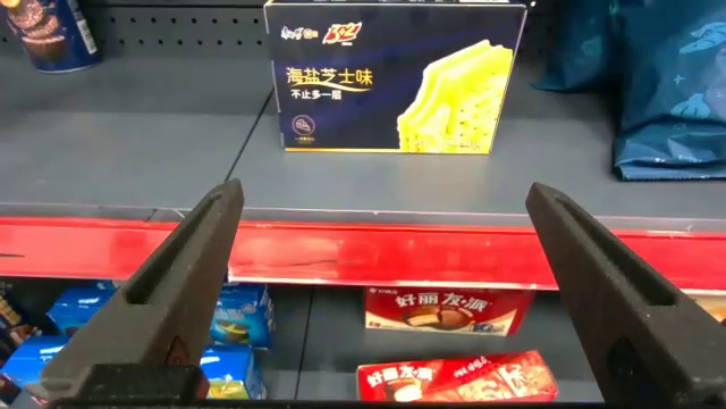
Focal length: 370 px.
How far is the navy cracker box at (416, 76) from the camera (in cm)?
27.7
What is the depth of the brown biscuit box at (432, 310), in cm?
60.4
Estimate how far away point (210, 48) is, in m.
0.474
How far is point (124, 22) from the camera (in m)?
0.460
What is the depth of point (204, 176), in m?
0.282
